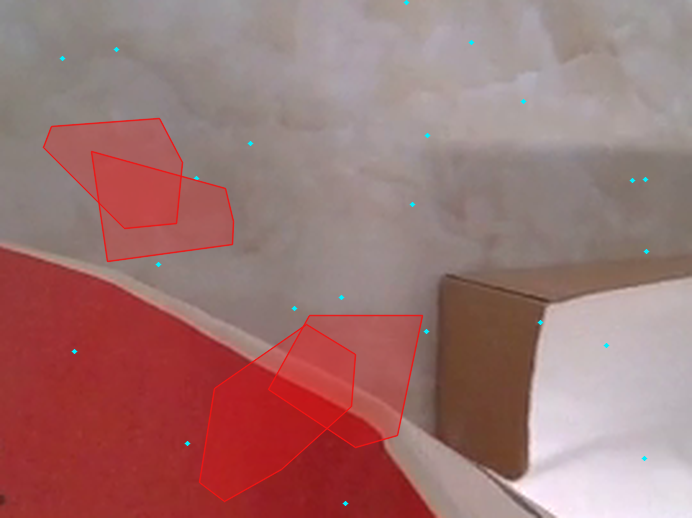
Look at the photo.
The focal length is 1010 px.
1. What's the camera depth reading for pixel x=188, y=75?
321 millimeters.
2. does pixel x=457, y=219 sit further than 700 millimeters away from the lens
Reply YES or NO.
NO.
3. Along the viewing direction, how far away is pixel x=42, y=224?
303 millimeters.
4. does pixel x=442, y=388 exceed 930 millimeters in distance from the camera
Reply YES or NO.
NO.
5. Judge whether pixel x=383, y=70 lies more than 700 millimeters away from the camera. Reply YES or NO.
NO.
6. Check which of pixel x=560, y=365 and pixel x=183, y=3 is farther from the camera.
Pixel x=560, y=365.
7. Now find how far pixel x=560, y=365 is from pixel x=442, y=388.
44 millimeters.
